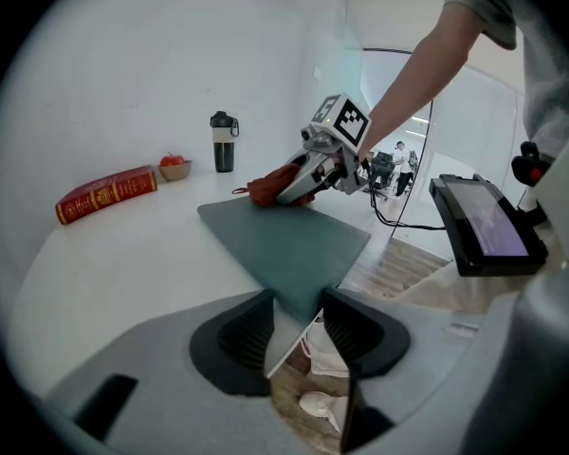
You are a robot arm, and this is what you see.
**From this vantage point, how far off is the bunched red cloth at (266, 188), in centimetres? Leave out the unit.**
21.1

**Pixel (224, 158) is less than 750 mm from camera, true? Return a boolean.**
true

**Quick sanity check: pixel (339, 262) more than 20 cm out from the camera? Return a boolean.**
false

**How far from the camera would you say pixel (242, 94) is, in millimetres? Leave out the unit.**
471

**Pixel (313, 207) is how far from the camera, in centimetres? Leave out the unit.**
28.0

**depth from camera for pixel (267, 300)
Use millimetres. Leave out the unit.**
102

